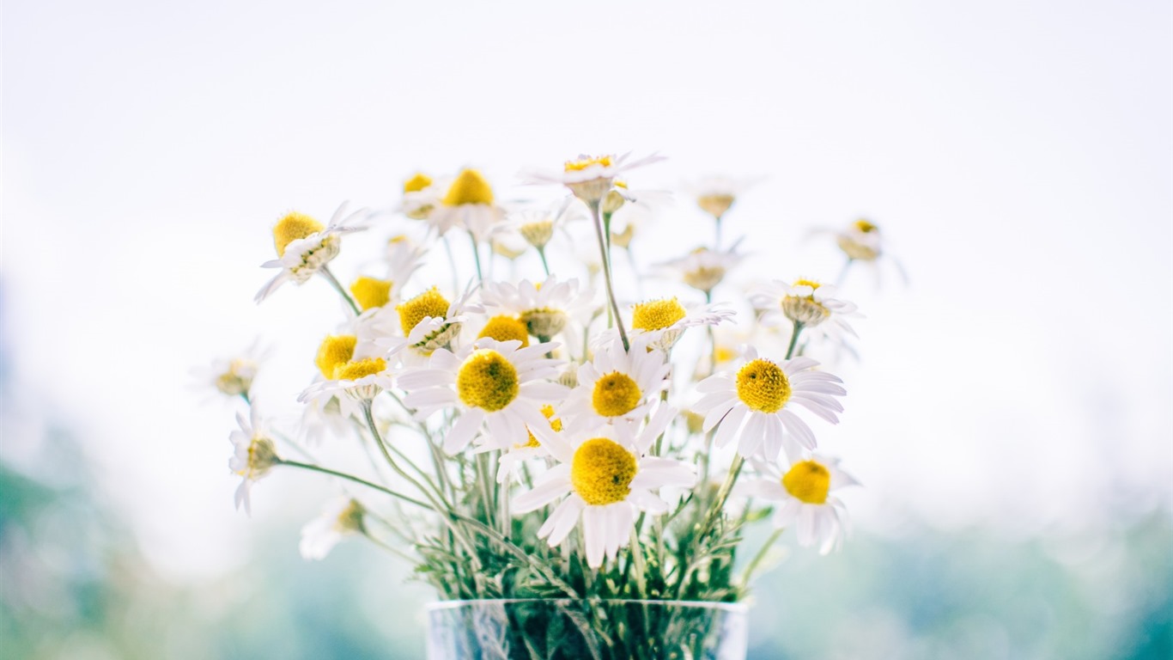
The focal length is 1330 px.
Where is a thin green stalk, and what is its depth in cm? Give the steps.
Pixel: (609, 276)
Endpoints: (592, 204), (625, 350)
Apparent size = sqrt((625 - 592)^2 + (350 - 204)^2) = 150 px
Real size ≈ 3.4 cm
Depth = focal length * real size / apparent size = 1330 * 3.4 / 150 = 30.1 cm
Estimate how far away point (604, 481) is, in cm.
29.1
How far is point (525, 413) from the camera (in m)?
0.295
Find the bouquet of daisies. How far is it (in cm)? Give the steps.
Pixel: (562, 400)
Endpoints: (215, 368), (848, 476)
Apparent size = sqrt((848 - 215)^2 + (476 - 368)^2) = 642 px
Real size ≈ 15.6 cm
Depth = focal length * real size / apparent size = 1330 * 15.6 / 642 = 32.3 cm
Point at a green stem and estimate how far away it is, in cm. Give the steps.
Pixel: (352, 479)
Endpoints: (279, 460), (431, 508)
Apparent size = sqrt((431 - 279)^2 + (508 - 460)^2) = 159 px
Real size ≈ 3.7 cm
Depth = focal length * real size / apparent size = 1330 * 3.7 / 159 = 30.9 cm
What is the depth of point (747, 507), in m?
0.348
